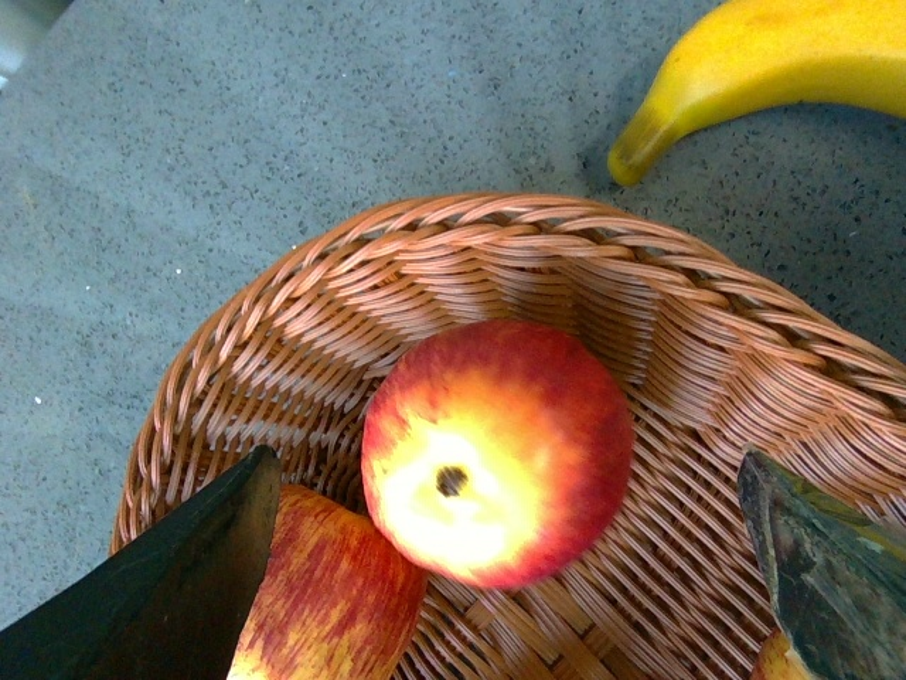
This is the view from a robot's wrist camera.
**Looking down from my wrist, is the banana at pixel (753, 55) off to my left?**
No

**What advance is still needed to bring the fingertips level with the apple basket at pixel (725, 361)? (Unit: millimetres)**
The apple basket at pixel (725, 361) is 53 mm ahead.

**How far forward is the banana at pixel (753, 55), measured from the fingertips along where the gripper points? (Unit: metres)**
Roughly 0.133 m ahead of the tips.

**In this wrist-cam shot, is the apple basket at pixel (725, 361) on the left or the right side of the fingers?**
That's right.

